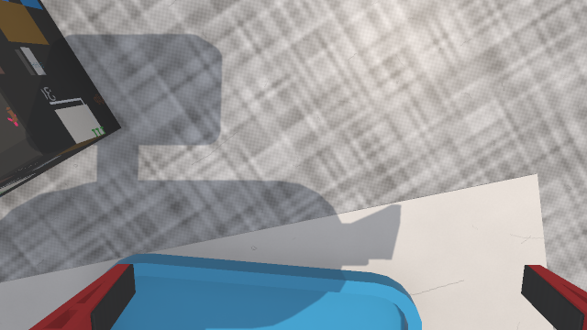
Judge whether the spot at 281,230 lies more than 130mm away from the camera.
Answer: Yes
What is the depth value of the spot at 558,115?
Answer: 206mm
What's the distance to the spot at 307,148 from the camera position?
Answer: 210mm
